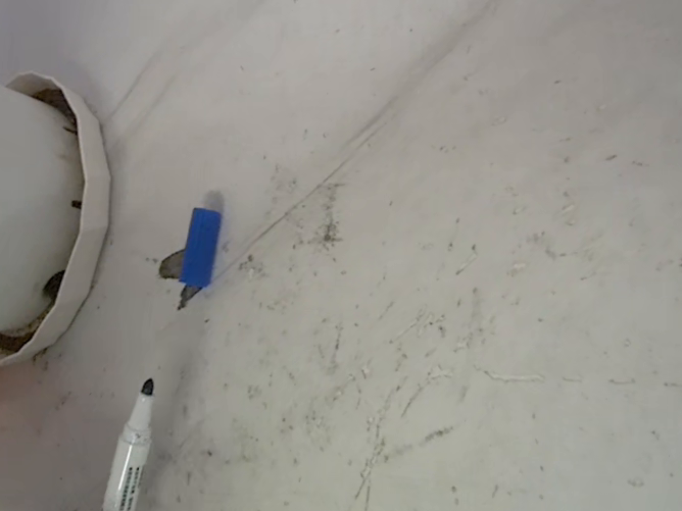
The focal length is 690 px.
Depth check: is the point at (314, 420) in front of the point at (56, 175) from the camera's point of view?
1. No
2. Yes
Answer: 2
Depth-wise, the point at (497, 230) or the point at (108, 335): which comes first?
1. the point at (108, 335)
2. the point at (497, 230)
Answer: 2
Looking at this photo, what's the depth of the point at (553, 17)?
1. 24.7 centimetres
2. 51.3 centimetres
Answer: 1
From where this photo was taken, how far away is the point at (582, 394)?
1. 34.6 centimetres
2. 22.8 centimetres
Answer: 2
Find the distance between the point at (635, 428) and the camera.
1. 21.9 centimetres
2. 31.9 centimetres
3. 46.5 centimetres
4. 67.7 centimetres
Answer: 1
